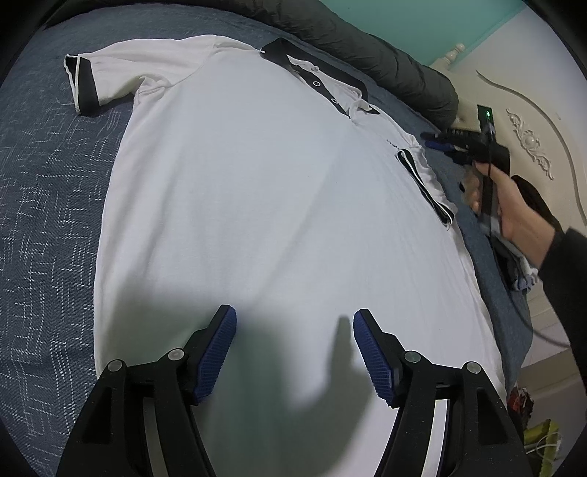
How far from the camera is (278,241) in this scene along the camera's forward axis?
4.93 inches

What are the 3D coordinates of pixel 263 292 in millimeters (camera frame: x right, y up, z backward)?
(-15, -21, -109)

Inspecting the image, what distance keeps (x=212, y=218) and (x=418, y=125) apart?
85.8 centimetres

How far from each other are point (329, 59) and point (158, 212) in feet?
2.331

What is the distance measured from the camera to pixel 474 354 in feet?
0.674

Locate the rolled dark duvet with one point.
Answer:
[385,54]

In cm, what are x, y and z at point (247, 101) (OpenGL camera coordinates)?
(-4.1, 12.9, -16.3)

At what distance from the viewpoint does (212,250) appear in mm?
104

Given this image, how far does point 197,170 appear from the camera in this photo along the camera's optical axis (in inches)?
4.52

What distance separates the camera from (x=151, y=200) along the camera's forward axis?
0.312 ft

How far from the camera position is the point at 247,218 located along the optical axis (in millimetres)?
121

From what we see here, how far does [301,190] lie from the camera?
0.493 feet

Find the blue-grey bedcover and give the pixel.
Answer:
(44, 227)

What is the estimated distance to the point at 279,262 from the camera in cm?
12.0

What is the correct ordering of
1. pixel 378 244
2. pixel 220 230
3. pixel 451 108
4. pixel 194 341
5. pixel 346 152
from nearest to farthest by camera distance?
pixel 194 341
pixel 220 230
pixel 378 244
pixel 346 152
pixel 451 108

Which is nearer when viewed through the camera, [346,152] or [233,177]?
[233,177]

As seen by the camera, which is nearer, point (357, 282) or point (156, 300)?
point (156, 300)

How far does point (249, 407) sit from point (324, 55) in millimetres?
798

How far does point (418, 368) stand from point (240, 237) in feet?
0.329
